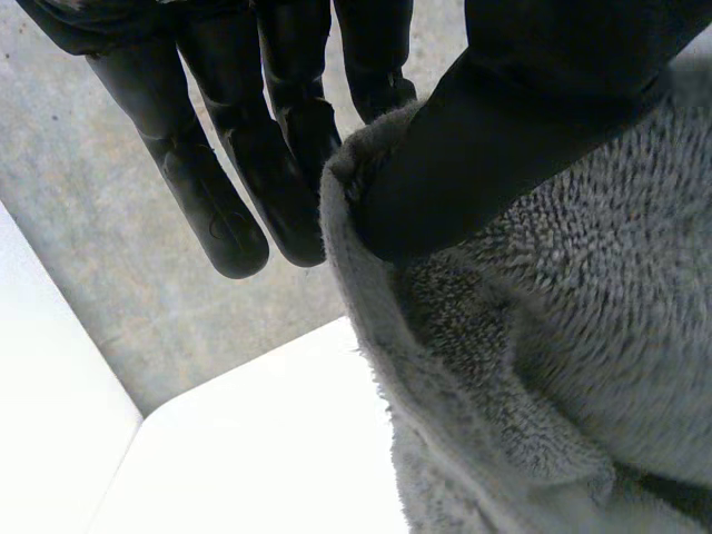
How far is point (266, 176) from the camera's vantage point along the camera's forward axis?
0.418ft

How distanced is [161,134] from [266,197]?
33mm

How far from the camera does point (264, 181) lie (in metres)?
0.128

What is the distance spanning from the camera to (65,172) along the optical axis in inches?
23.88

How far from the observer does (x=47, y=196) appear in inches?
24.12

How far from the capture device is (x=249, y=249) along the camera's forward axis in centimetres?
12.1

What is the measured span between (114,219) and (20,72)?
0.212m

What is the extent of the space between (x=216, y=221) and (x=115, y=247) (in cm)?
61.1

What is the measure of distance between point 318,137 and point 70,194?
622 mm

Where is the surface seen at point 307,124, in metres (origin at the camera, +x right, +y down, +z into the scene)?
(-0.016, -0.047, 0.139)

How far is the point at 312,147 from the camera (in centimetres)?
13.9

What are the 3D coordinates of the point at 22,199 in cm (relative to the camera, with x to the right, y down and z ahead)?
(-47.0, -10.0, 60.9)

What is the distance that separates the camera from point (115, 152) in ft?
1.958

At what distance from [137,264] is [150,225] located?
2.54 inches

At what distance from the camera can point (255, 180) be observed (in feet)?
0.420

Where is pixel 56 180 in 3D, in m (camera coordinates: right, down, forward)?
(-0.423, -0.127, 0.609)

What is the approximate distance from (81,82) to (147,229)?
206mm

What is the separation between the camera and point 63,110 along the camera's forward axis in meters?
0.578
